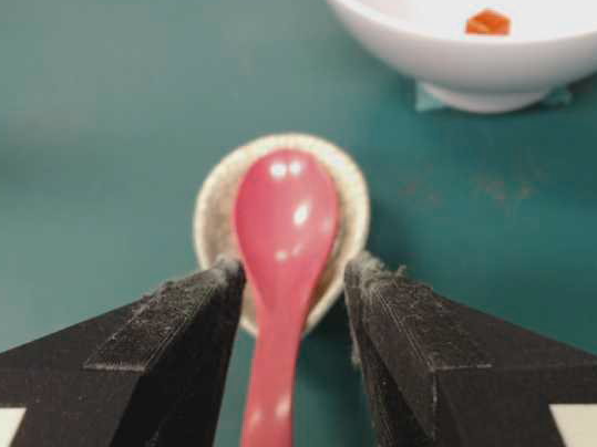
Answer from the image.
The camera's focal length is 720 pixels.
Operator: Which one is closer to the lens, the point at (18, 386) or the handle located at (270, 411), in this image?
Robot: the point at (18, 386)
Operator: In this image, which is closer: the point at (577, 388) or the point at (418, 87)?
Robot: the point at (577, 388)
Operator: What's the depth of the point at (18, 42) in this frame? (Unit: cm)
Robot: 41.0 centimetres
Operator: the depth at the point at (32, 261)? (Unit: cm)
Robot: 30.0 centimetres
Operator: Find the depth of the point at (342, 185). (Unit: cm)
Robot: 27.3 centimetres
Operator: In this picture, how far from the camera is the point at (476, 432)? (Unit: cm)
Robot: 7.9 centimetres
